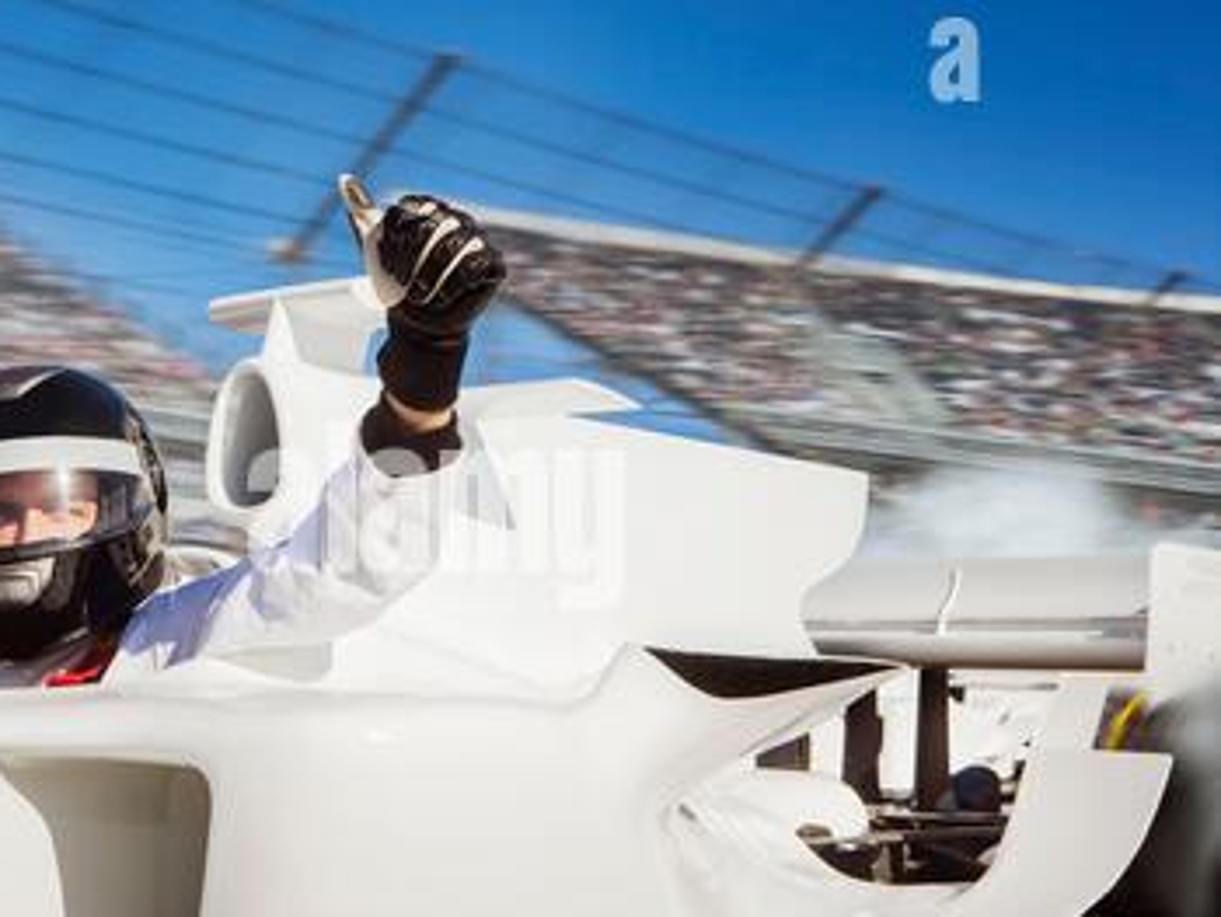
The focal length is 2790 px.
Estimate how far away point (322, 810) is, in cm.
242.8
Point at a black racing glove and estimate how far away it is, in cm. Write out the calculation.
Position in the image: (434, 298)
Opposite edges: (423, 409), (441, 203)
Apparent size = √((441 − 423)² + (409 − 203)²) = 207 px
True size ≈ 19.0 cm
Distance from the camera = focal length × true size / apparent size = 2790 × 19.0 / 207 = 256.1 cm
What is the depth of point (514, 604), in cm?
302.8
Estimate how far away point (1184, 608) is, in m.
3.456
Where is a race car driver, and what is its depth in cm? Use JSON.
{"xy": [102, 503], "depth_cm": 291.2}
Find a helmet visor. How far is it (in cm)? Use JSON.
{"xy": [29, 500], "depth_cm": 287.8}
